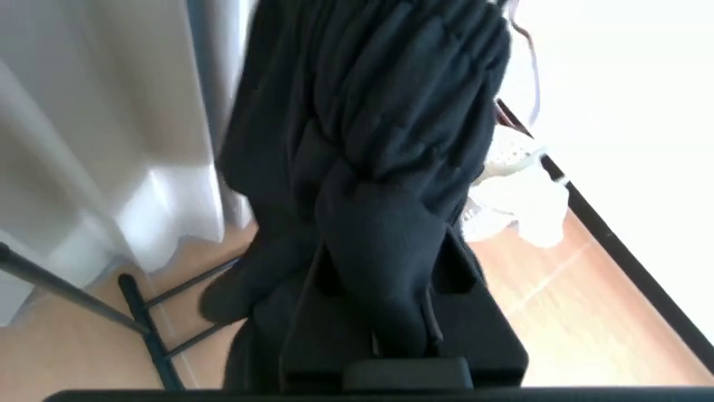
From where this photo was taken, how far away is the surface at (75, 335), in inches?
roughly 41.2 inches
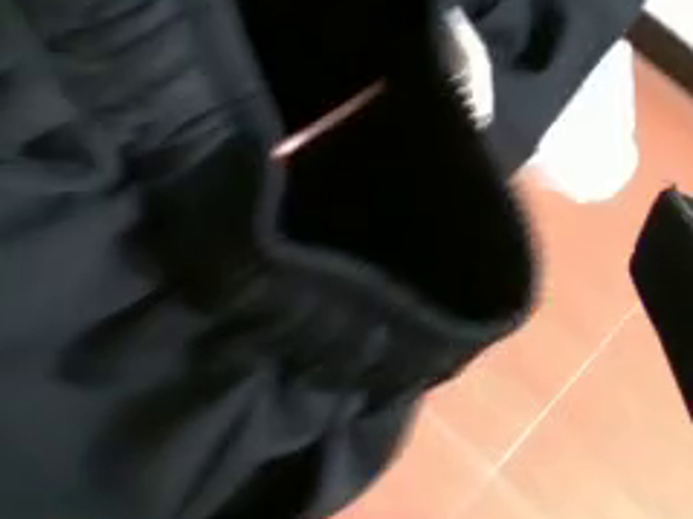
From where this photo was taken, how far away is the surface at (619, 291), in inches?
roughly 61.1 inches
